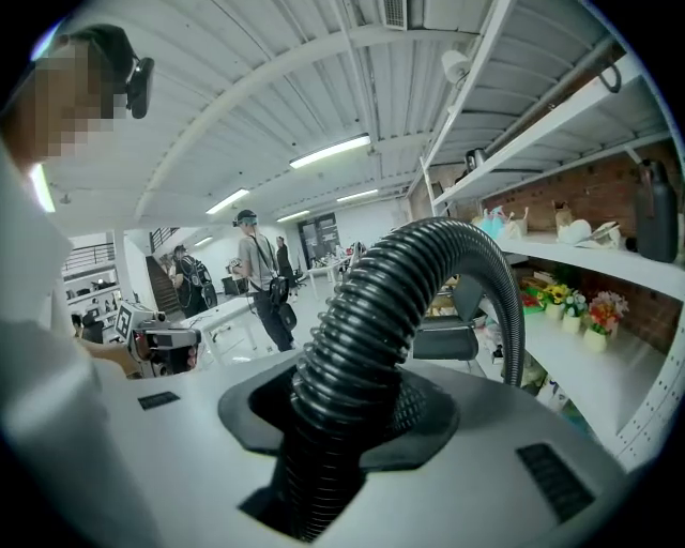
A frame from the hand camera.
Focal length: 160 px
> i need the depth for pixel 394,173
(Unit: m)
Close to 4.13 m.
> Depth estimate for pixel 225,345, please. (Unit: m)
About 2.25 m from the camera.
> Is the distance from the camera to pixel 392,204 smaller than the distance from the camera to pixel 303,320? Return a boolean.
false
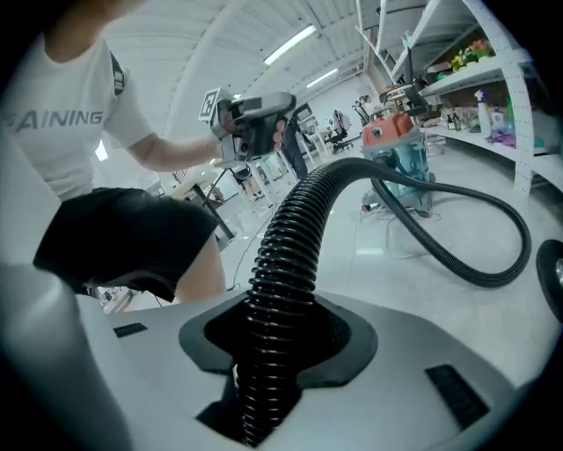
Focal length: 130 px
> i need the depth for pixel 363,239
(Unit: m)
Close to 0.51 m.
> Depth estimate for pixel 326,258, please. (Unit: m)
About 0.54 m from the camera.
> Is the distance from the camera to pixel 229,267 smaller than the distance from the camera to pixel 245,119? Return a boolean.
false
